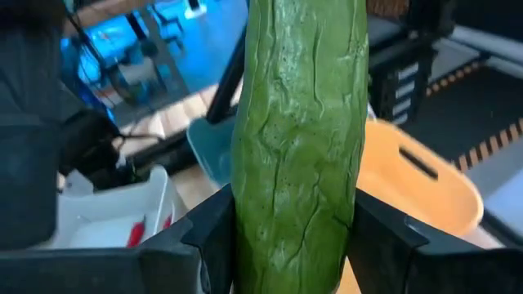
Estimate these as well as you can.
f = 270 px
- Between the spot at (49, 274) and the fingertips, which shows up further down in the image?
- the spot at (49, 274)
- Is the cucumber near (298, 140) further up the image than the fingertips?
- yes
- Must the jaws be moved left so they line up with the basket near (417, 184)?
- no
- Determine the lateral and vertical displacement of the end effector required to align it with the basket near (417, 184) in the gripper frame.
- right by 0.146 m, down by 0.069 m
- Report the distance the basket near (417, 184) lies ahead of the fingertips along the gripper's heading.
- about 0.145 m
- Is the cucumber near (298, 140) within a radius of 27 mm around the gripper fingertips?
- no
